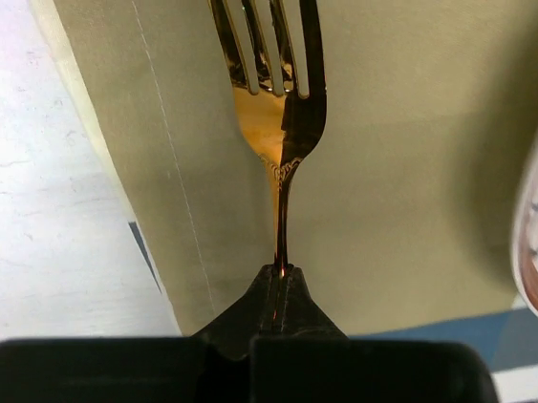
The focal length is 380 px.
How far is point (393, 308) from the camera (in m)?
0.197
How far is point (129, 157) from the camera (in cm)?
13.0
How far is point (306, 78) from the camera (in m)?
0.100
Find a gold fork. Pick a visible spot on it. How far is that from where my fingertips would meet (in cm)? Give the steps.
Where the fingertips would meet: pixel (283, 275), depth ≈ 14.9 cm
Gold fork: pixel (281, 119), depth ≈ 10.6 cm
Ahead = object depth - fingertip depth = 10.6 - 14.9 = -4.3 cm
Right of the fingertips ≈ 0.1 cm
Down from the fingertips ≈ -4.9 cm
Distance = √(ahead² + right² + down²) = √((-4.3)² + 0.1² + (-4.9)²) = 6.5 cm
